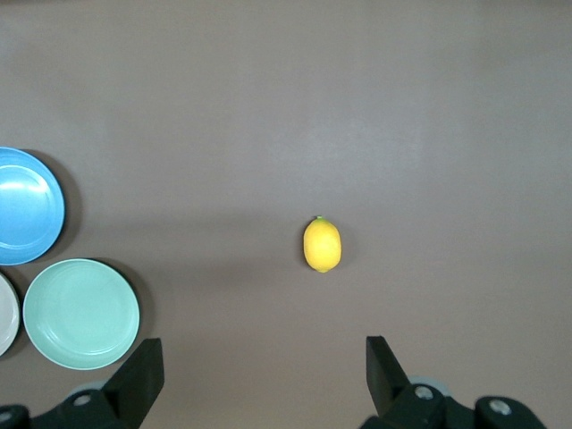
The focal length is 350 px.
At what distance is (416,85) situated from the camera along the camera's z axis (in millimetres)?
575

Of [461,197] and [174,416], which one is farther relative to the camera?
[174,416]

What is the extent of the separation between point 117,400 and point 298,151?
510mm

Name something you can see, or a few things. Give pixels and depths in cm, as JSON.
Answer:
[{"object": "blue plate", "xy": [22, 206], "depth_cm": 58.2}]

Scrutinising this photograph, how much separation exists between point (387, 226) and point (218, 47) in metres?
0.414

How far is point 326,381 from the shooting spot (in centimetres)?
63.1

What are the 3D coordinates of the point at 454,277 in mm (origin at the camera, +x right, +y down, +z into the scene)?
(295, 109, 611)

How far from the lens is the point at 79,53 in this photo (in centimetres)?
56.8

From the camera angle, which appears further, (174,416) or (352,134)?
(174,416)

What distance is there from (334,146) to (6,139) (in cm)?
55.7

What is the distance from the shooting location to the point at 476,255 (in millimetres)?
606

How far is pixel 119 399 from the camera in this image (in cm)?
11.2

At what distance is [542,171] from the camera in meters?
0.591

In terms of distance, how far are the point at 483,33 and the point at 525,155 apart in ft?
0.712

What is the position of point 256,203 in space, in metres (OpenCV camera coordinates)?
(-0.055, -0.022, 0.596)

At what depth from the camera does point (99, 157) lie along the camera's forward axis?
587 mm

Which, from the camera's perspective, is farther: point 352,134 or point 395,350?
point 395,350

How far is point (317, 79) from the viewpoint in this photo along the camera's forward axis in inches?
22.59
